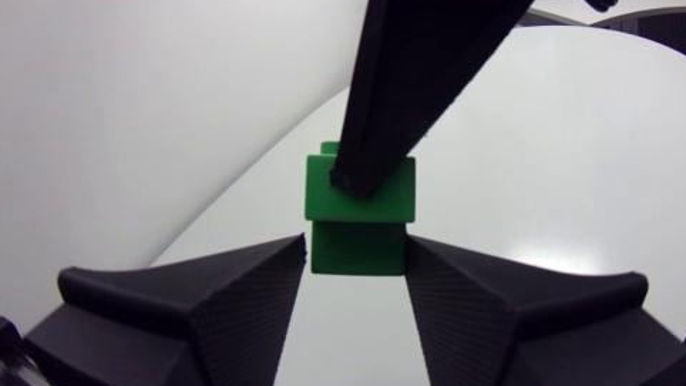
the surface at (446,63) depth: 7.5 centimetres
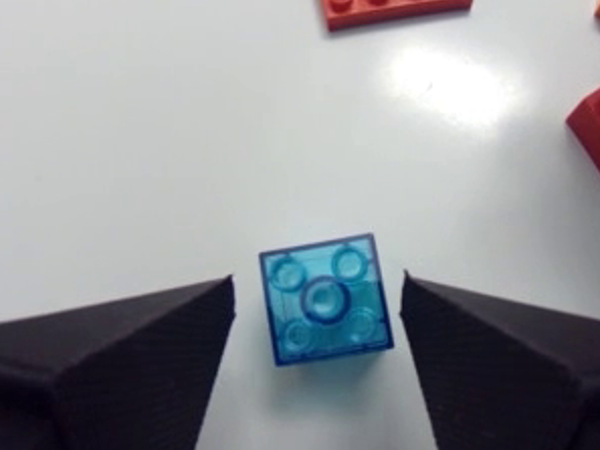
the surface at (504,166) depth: 15.5 centimetres
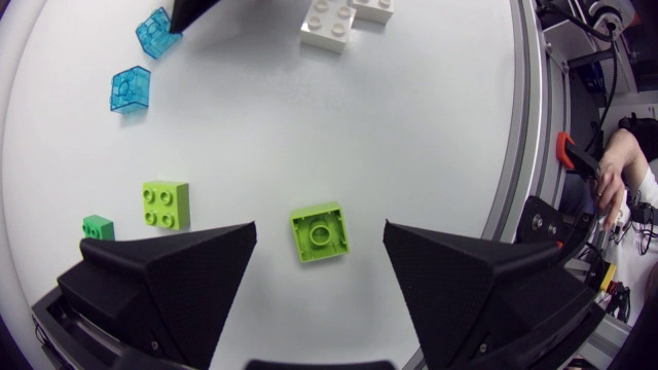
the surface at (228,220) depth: 15.6 centimetres
